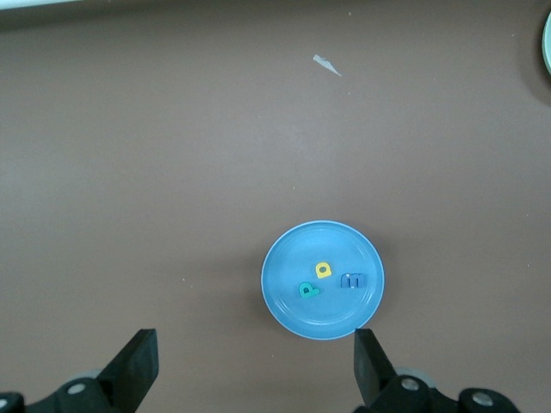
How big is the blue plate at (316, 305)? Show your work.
Actual span ≈ 19.7 cm
Opposite edges: (261, 280), (383, 280)
Apparent span = 383 - 261 = 122 px
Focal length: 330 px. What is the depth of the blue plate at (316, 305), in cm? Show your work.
Depth = focal length * actual span / apparent span = 330 * 19.7 / 122 = 53.3 cm
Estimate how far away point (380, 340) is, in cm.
56.4
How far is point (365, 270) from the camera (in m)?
0.549
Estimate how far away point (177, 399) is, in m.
0.588
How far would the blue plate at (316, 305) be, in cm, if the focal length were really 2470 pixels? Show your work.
Depth = focal length * actual span / apparent span = 2470 * 19.7 / 122 = 398.8 cm
